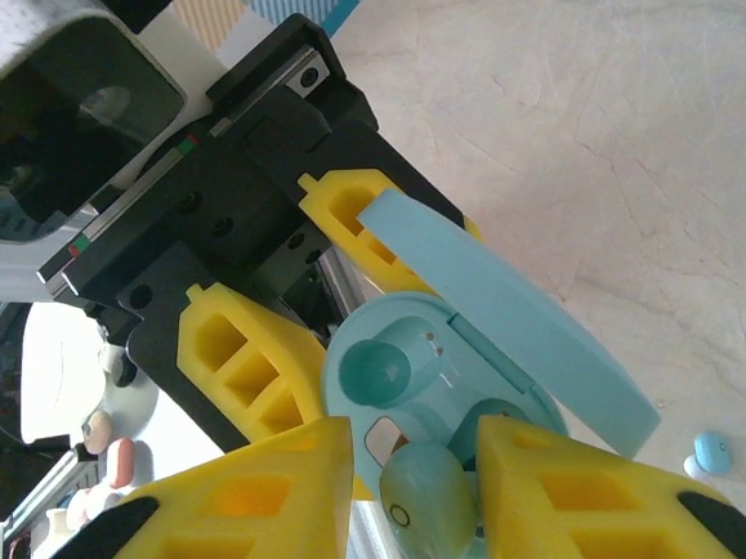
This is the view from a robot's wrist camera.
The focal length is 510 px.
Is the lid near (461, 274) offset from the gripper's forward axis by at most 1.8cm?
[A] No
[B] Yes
A
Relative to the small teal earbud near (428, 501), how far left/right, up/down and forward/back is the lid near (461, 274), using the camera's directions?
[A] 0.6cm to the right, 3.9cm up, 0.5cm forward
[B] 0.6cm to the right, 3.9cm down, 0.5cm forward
A
